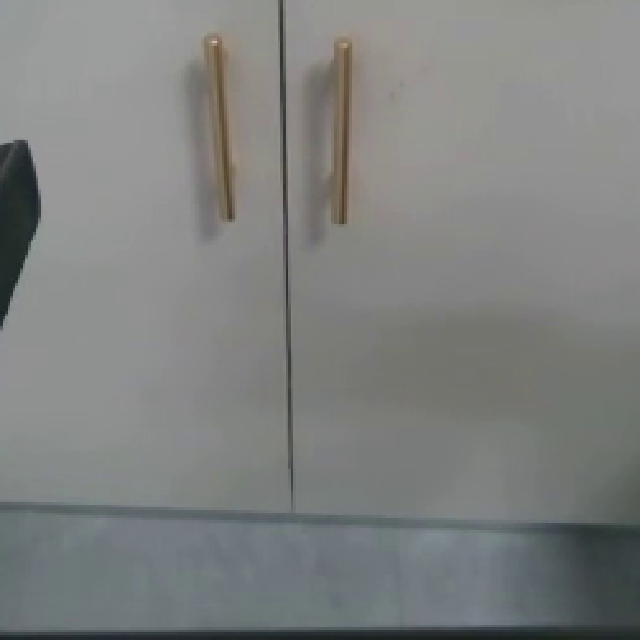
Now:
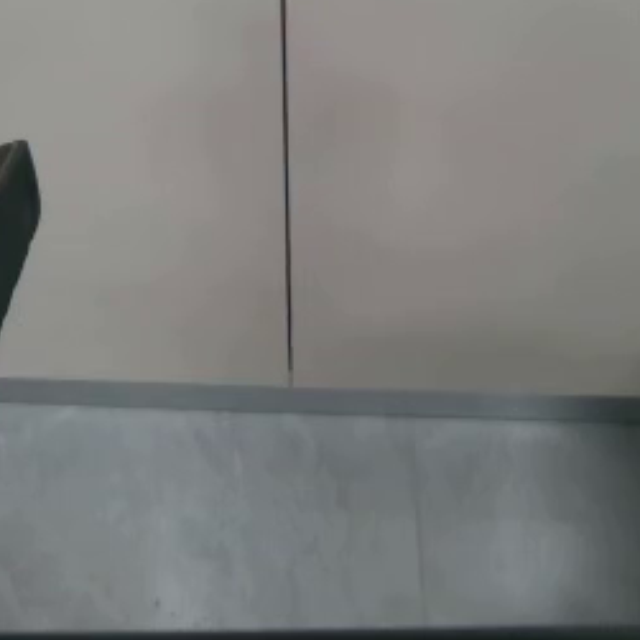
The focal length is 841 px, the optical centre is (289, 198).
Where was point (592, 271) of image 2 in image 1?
[544, 433]
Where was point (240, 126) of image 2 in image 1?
[253, 335]
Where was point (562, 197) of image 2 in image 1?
[516, 384]
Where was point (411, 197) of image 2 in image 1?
[393, 383]
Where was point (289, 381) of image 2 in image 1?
[293, 505]
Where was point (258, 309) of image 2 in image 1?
[267, 456]
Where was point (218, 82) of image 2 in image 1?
[235, 308]
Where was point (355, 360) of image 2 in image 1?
[349, 492]
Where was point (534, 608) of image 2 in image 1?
out of view
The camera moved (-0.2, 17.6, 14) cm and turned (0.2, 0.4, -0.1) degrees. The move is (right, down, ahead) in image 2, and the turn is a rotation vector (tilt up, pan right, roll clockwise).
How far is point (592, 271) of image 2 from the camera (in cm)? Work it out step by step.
Match in image 1: (544, 433)
Lens distortion: small
Corrected for the turn = (544, 433) rotated by (-0.2, -0.4, 0.1) degrees = (537, 436)
Parallax in y = 436 - 271 = 165 px
Pixels from centre = 436 - 198 = 238 px
Depth = (focal length * move down - pixels from centre * move ahead) / parallax = (841 * 17.6 - 238 * 14) / 165 = (14801.6 - 3332) / 165 = 11469.6 / 165 = 69.5 cm
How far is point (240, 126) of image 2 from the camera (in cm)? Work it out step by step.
Match in image 1: (253, 335)
Lens distortion: small
Corrected for the turn = (253, 335) rotated by (-0.2, -0.4, 0.1) degrees = (247, 338)
Parallax in y = 338 - 126 = 212 px
Pixels from centre = 338 - 198 = 140 px
Depth = (focal length * move down - pixels from centre * move ahead) / parallax = (841 * 17.6 - 140 * 14) / 212 = (14801.6 - 1960) / 212 = 12841.6 / 212 = 60.6 cm
